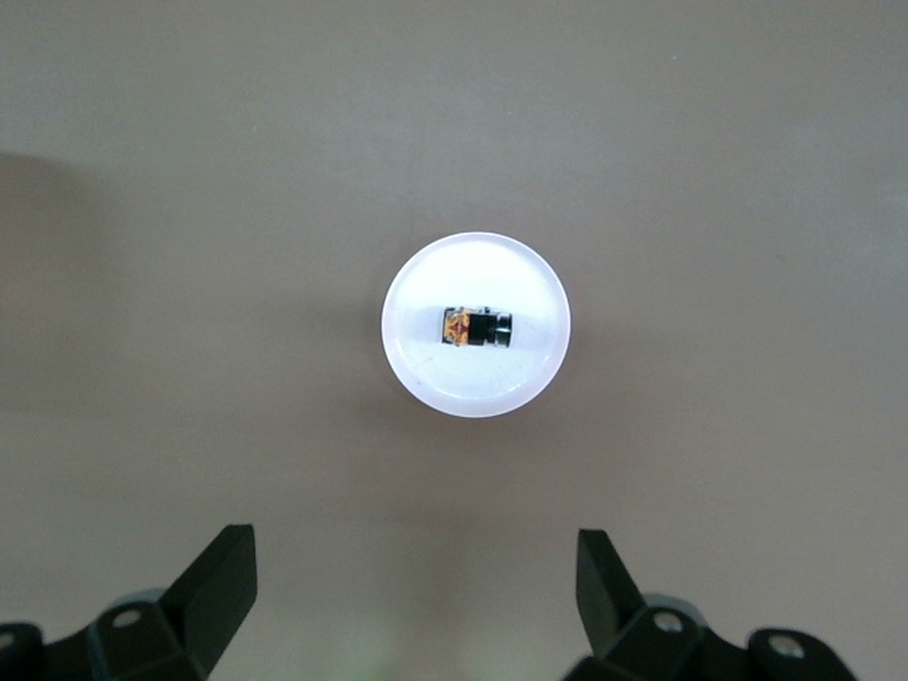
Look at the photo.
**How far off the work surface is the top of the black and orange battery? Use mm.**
28

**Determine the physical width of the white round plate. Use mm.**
184

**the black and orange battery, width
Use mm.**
36

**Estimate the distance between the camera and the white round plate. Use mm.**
541

